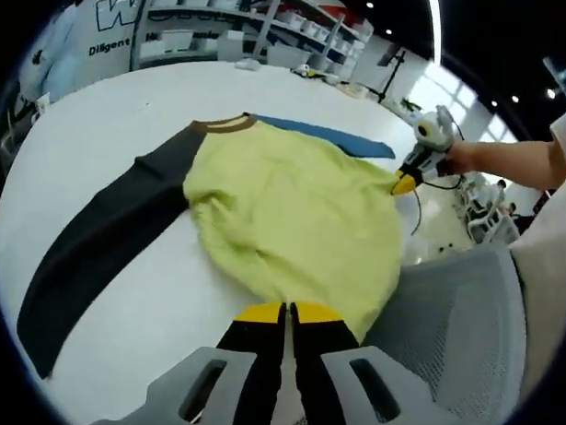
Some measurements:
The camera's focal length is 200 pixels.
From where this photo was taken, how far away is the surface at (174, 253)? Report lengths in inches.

Approx. 6.5 inches

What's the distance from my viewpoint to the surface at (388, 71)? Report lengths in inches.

Approx. 137.3 inches

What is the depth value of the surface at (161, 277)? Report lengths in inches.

Approx. 5.8 inches

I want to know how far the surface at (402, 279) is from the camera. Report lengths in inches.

Approx. 8.9 inches

